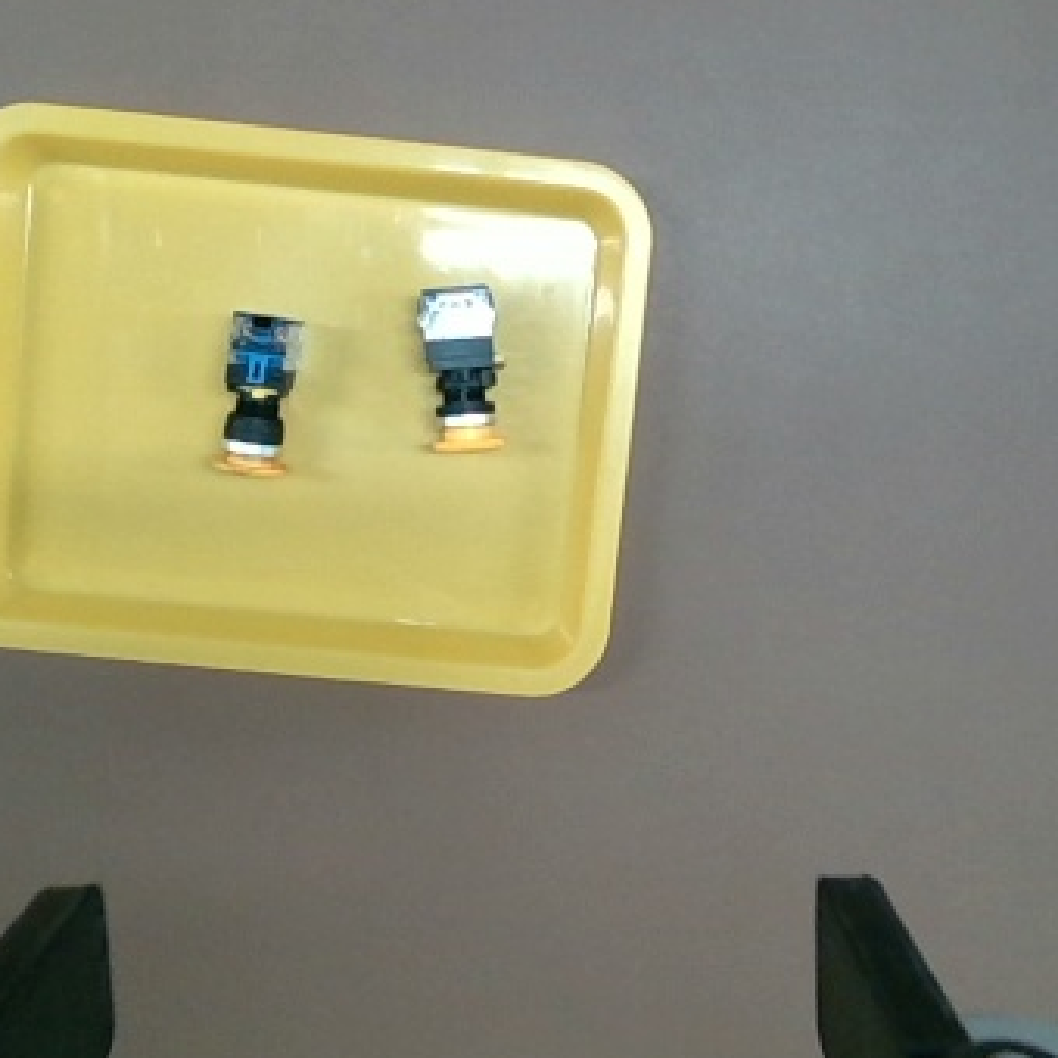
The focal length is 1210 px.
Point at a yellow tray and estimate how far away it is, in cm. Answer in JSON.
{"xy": [406, 564], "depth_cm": 61.7}
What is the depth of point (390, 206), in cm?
59.9
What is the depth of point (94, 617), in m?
0.597
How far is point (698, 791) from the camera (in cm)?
63.2
